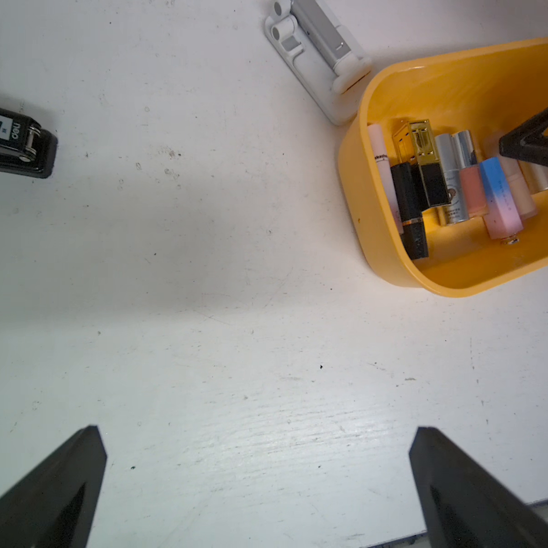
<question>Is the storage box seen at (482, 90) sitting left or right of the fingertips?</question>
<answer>My answer: right.</answer>
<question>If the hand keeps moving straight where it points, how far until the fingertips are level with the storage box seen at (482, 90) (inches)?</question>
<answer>The storage box seen at (482, 90): 10.4 inches.</answer>
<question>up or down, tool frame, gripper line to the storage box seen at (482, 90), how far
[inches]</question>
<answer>Target offset 3.9 inches up.</answer>
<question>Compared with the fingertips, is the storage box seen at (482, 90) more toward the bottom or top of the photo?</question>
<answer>The storage box seen at (482, 90) is closer to the top edge than the fingertips.</answer>
